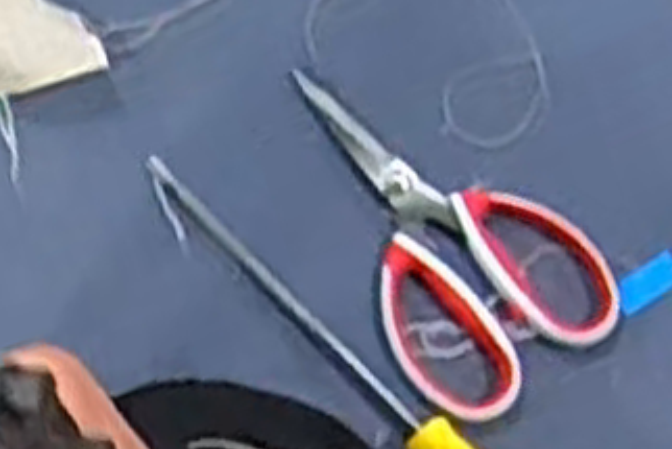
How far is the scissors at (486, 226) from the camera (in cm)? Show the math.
Edge pixels: (291, 73), (520, 385)
Real size across the line of sight: about 18.6 cm
Size in the image = sqrt((520 - 291)^2 + (385 - 73)^2) = 387 px
Focal length: about 1560 px
Distance from the camera = focal length * real size / size in the image = 1560 * 18.6 / 387 = 75.0 cm
